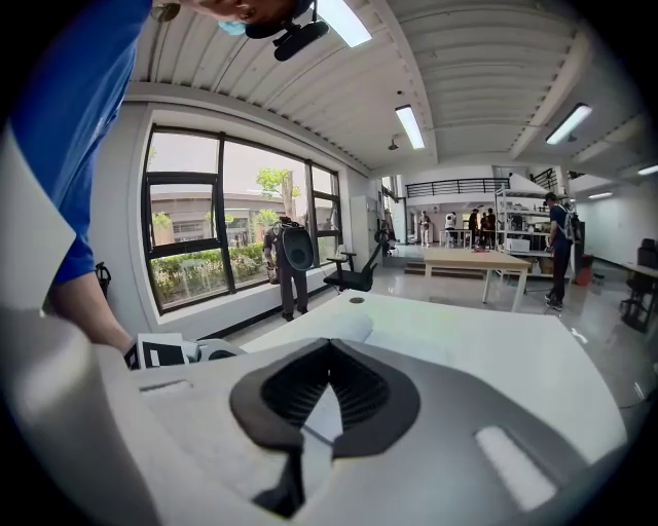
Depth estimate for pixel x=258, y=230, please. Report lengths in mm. About 2166 mm
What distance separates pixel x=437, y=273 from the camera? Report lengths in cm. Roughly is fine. About 300 cm
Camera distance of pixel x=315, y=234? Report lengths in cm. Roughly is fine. About 297 cm
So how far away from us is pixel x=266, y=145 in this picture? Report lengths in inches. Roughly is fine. About 79 in
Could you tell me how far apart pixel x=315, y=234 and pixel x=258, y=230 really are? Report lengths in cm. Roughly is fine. About 112 cm
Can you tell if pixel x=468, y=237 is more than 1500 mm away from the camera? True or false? True
